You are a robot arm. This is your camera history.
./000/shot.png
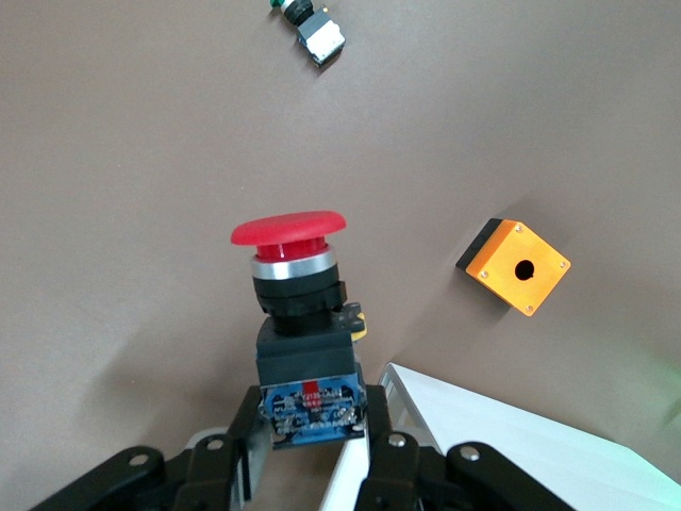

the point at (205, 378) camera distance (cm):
48.2
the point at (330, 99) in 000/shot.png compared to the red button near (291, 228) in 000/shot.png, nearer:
red button near (291, 228) in 000/shot.png
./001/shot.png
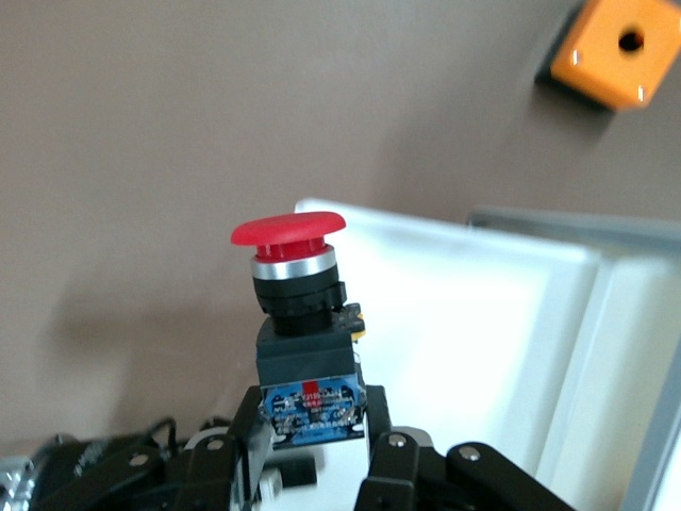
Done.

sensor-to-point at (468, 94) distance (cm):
40.1
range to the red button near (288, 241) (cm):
13.3
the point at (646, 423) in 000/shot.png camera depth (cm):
54.4
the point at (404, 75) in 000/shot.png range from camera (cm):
44.3
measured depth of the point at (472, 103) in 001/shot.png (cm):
40.2
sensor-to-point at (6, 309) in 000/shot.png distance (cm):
45.0
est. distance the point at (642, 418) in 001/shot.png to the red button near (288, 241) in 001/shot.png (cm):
30.4
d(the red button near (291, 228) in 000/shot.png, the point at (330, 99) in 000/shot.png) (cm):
34.8
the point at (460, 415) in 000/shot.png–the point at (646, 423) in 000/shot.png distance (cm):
32.7
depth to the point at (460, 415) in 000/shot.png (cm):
40.6
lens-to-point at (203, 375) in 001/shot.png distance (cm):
45.6
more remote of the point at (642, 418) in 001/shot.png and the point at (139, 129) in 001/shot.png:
point at (139, 129) in 001/shot.png
